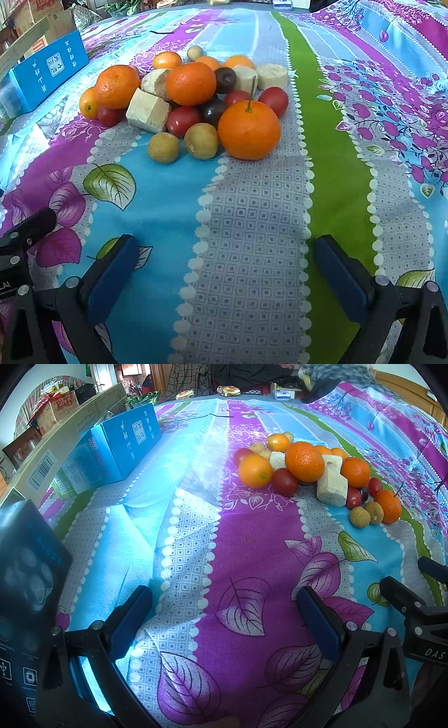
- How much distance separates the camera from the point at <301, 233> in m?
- 0.103 metres.
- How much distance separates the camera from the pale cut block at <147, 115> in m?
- 0.146 metres.
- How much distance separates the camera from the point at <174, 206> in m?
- 0.116 metres.
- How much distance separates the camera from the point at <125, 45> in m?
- 0.339 metres.
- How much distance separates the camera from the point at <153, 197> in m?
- 0.122 metres.
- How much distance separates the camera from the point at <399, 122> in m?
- 0.166 metres.
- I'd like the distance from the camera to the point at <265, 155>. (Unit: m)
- 0.132 metres.
